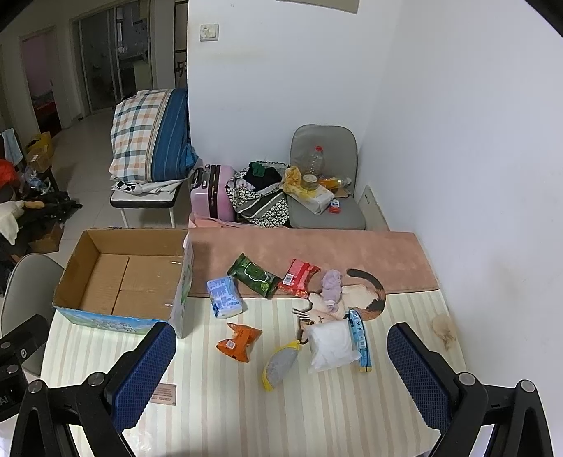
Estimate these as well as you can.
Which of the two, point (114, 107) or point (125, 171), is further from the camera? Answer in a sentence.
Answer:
Point (114, 107) lies farther out.
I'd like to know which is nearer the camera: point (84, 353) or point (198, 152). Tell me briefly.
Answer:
Point (84, 353), I think.
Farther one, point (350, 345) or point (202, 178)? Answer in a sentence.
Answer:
Point (202, 178), it's more distant.
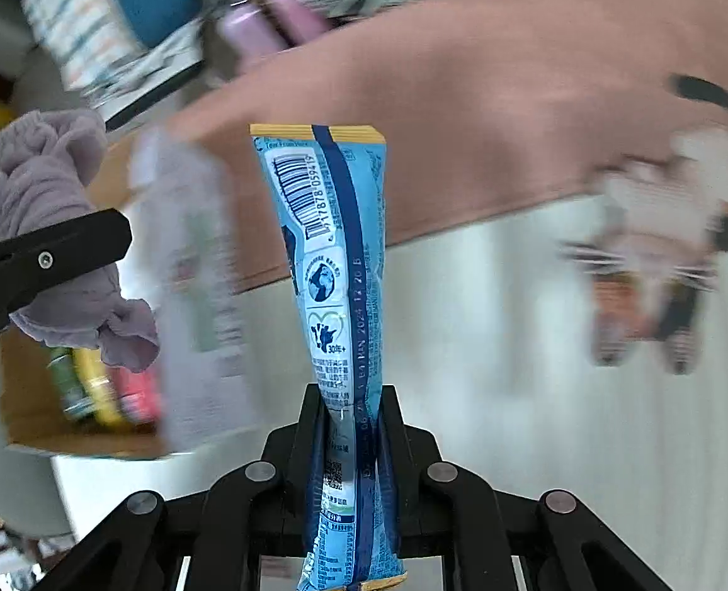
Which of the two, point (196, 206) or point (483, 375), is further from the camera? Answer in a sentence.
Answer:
Point (196, 206) lies farther out.
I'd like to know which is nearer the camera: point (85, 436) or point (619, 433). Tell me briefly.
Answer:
Point (619, 433), I think.
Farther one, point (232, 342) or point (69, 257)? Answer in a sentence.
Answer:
Point (232, 342), it's more distant.
